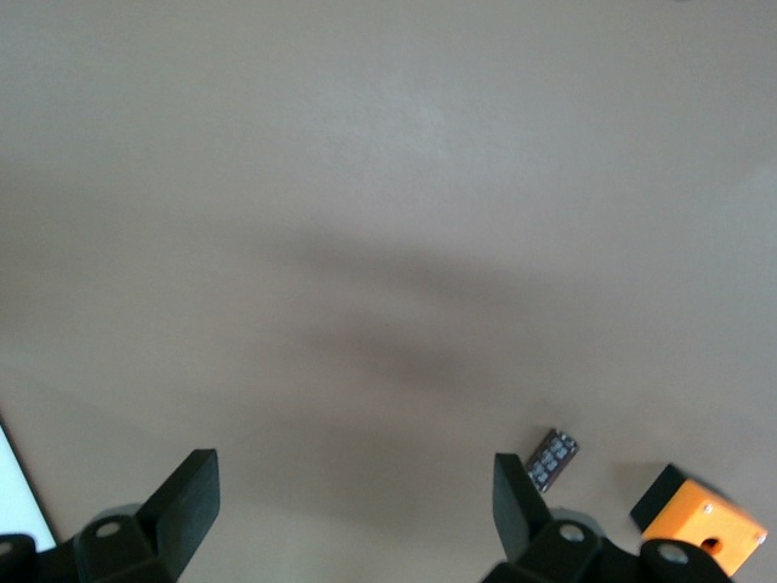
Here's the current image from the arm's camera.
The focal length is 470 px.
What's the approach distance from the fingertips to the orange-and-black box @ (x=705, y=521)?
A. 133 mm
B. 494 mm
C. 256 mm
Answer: C
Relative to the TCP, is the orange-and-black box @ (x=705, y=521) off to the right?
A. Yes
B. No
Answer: A
